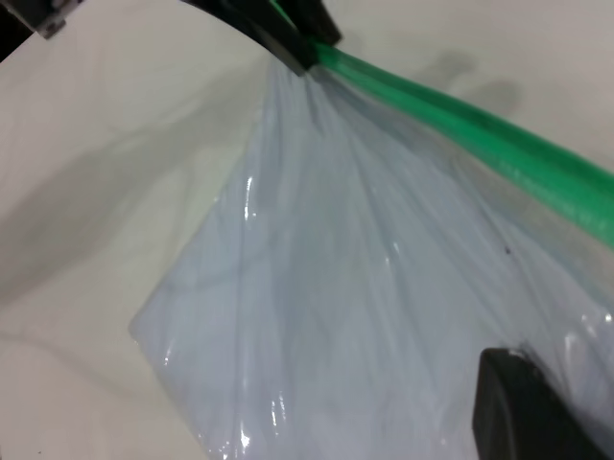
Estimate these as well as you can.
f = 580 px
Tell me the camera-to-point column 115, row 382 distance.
The camera is 0.357 metres from point column 115, row 382.

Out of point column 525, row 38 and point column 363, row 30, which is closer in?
Going with point column 525, row 38.

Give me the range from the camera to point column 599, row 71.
Its depth is about 0.291 metres.

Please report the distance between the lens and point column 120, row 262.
About 0.404 metres from the camera.

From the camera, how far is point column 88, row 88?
Its depth is about 0.525 metres.

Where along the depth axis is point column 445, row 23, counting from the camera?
The camera is 0.354 metres from point column 445, row 23.

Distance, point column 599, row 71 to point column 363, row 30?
Close to 0.153 metres.

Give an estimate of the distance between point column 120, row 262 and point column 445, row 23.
Somewhere around 0.262 metres.

